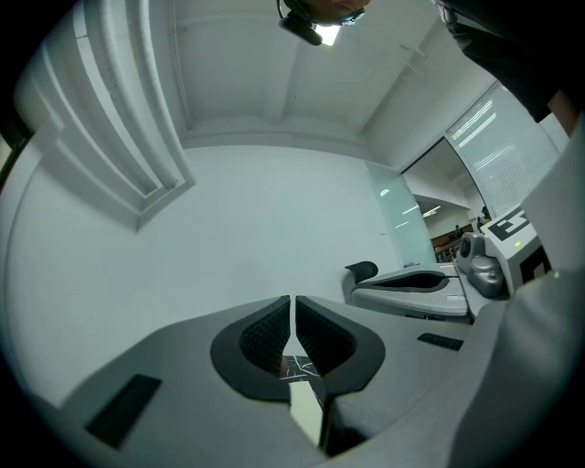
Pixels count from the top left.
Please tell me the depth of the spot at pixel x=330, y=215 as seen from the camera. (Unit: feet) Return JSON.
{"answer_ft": 4.2}
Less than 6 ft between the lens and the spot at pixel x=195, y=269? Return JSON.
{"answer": true}
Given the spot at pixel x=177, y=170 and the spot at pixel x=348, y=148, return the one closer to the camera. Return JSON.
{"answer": "spot at pixel x=177, y=170"}
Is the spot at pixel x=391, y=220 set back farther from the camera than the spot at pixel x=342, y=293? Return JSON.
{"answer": true}
